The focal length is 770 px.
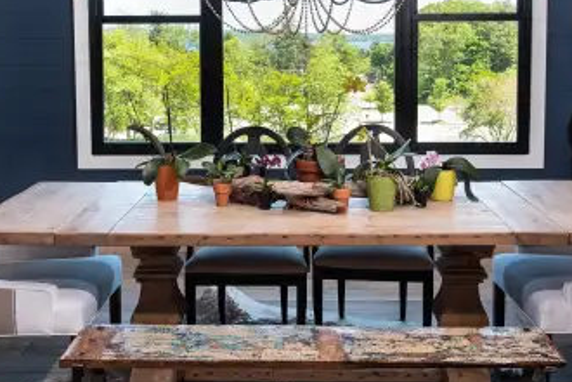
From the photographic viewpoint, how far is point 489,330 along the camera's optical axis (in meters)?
2.41

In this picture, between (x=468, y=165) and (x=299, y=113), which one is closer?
(x=468, y=165)

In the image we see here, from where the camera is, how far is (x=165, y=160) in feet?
9.55

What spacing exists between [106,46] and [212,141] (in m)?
0.88

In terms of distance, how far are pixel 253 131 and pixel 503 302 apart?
1358mm

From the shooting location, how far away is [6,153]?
471 centimetres

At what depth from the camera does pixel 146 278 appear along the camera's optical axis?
2.74 m

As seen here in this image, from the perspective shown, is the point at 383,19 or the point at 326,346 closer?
the point at 326,346

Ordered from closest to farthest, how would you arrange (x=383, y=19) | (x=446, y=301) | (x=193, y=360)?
(x=193, y=360) → (x=446, y=301) → (x=383, y=19)

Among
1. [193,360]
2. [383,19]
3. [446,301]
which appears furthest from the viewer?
[383,19]

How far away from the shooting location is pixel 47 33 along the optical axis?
179 inches

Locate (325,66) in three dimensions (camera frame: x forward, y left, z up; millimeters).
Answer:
(4643, -240, 767)

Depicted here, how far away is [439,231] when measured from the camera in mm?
2421

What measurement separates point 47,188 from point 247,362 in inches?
55.7

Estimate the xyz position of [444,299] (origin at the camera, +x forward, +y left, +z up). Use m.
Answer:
(2.73, -0.55, -0.37)

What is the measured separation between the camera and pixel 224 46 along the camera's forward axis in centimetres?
462

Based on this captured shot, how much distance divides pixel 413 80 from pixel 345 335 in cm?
259

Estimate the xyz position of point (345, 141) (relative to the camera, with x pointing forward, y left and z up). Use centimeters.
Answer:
(328, -26, 22)

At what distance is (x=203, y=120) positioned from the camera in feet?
15.4

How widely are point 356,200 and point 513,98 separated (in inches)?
85.2

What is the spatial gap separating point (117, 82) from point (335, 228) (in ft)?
8.67

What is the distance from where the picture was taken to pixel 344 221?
8.37ft

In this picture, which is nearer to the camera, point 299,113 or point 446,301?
point 446,301
